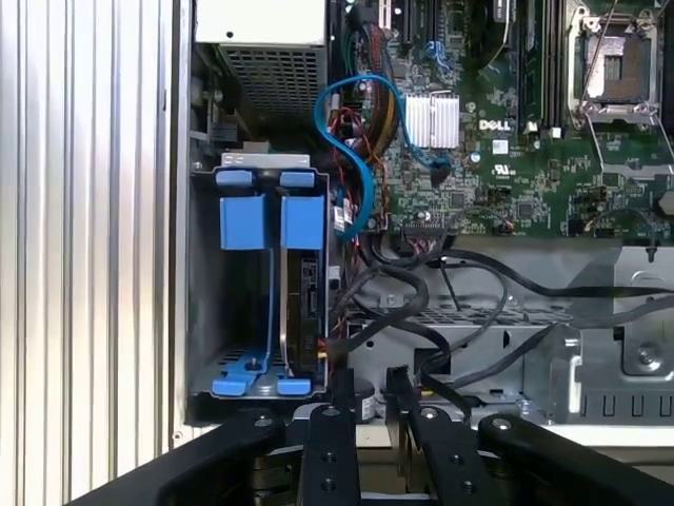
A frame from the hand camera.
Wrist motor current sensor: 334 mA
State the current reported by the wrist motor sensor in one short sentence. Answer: The wrist motor current sensor reads 334 mA.
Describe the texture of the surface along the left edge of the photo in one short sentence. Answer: It is shiny and ribbed, with vertical ridges running along it.
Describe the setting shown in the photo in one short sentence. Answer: It is the inside of an opened desktop computer case, seen from above.
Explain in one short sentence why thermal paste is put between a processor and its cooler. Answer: It fills tiny air gaps so heat passes more easily from the processor to the cooler.
Depth to pixel <450, 104>, please. [centimetres] Digits only. Answer: 34.1
How much deeper does pixel <110, 267> sit in the image than the disk at <308, 306>, in centimetres? Digits only. Answer: 14.0
Quick one: pixel <508, 344> or pixel <45, 309>, which is farther out from the camera? Answer: pixel <45, 309>
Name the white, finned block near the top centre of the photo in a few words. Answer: A heat sink
